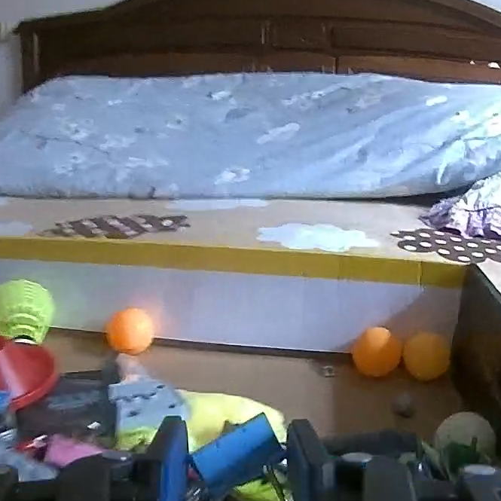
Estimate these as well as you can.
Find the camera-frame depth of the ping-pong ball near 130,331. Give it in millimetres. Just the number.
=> 470
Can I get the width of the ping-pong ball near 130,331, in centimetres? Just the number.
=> 4
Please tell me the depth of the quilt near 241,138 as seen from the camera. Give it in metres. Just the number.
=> 1.32
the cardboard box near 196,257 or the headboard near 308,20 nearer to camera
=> cardboard box
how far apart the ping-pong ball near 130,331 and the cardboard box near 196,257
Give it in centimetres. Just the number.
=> 8
